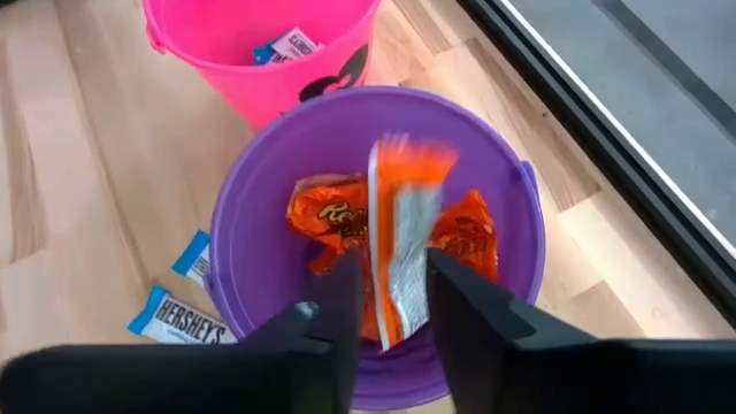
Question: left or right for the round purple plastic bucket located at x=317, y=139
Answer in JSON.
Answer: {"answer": "left"}

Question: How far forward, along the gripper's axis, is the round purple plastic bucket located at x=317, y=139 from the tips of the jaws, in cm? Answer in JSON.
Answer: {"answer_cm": 11}

